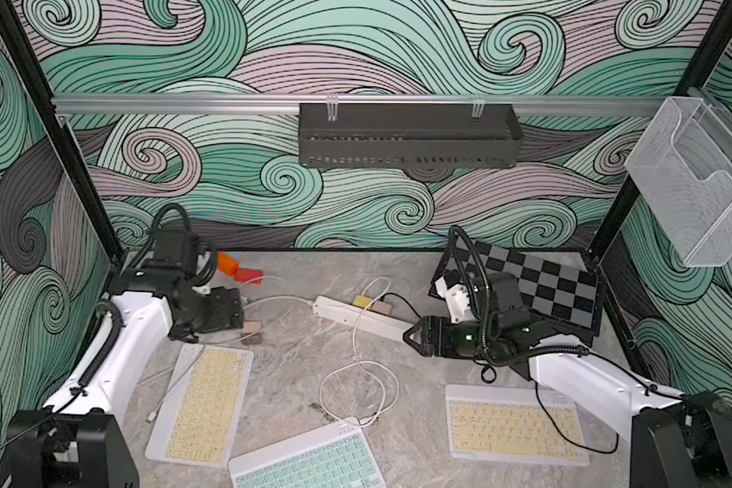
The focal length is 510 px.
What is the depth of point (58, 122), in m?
0.989
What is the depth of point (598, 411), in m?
0.558
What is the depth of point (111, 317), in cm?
56.7
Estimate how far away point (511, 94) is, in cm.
97.3
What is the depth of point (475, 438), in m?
0.926
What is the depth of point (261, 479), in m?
0.879
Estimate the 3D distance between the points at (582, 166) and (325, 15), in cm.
63.7
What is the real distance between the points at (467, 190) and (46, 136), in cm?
89.0
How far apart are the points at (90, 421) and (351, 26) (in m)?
0.761
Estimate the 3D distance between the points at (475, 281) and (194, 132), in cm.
65.9
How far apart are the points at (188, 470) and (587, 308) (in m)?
0.862
